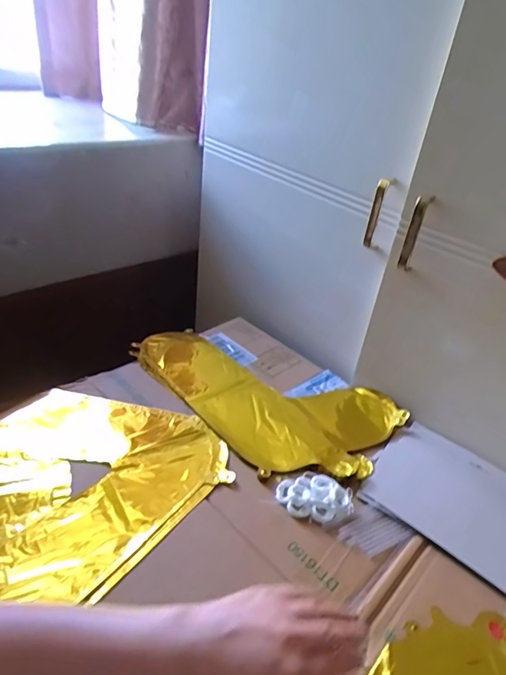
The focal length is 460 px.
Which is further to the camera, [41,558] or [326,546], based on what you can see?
[326,546]

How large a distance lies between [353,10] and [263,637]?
1349 mm

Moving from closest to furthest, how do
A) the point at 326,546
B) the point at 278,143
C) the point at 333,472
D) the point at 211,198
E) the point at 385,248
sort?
the point at 326,546 → the point at 333,472 → the point at 385,248 → the point at 211,198 → the point at 278,143

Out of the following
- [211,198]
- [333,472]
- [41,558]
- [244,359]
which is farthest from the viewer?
[211,198]

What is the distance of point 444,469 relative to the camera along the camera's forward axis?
2.035ft

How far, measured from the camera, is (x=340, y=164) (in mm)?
1404

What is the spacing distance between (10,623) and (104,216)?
0.960 metres

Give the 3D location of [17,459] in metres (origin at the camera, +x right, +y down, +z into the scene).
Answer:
(-0.288, 0.149, 0.558)

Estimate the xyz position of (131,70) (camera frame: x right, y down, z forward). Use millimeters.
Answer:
(-338, -743, 1271)

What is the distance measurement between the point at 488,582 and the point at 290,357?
437mm

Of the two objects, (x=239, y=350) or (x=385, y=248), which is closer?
(x=385, y=248)

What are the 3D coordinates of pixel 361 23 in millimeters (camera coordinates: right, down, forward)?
(279, -808, 1177)

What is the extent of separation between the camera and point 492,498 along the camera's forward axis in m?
0.590

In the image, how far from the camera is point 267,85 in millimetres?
1150

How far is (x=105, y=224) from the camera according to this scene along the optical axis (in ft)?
3.763

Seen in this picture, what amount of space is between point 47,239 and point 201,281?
0.364 metres

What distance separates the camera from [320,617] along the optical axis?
0.360 metres

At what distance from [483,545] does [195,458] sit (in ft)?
1.173

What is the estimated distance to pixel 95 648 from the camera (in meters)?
0.327

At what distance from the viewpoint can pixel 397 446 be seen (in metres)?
0.652

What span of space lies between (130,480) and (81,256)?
779 millimetres

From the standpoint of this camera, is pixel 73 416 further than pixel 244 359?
No

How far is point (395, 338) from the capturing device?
0.681 meters
